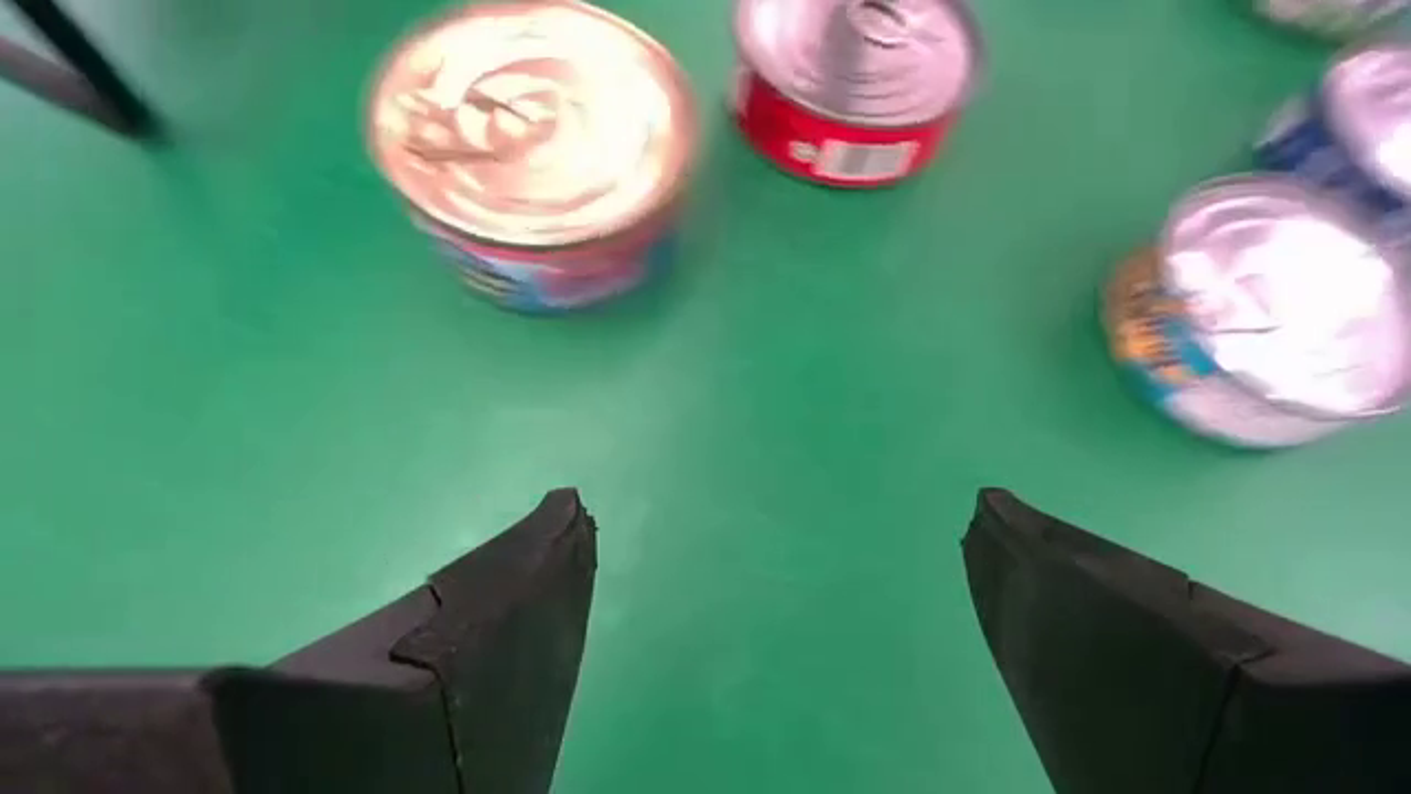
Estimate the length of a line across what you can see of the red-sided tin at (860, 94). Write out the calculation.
Actual size ~ 7.7 cm
Opposite edges: (737, 94), (971, 94)
Apparent size = 971 - 737 = 234 px
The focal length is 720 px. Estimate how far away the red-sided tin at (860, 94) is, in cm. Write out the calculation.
Distance = focal length * actual size / apparent size = 720 * 7.7 / 234 = 23.7 cm
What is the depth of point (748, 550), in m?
0.199
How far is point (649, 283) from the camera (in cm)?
22.8
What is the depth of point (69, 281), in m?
0.203
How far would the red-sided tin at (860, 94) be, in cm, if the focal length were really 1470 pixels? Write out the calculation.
Distance = focal length * actual size / apparent size = 1470 * 7.7 / 234 = 48.4 cm
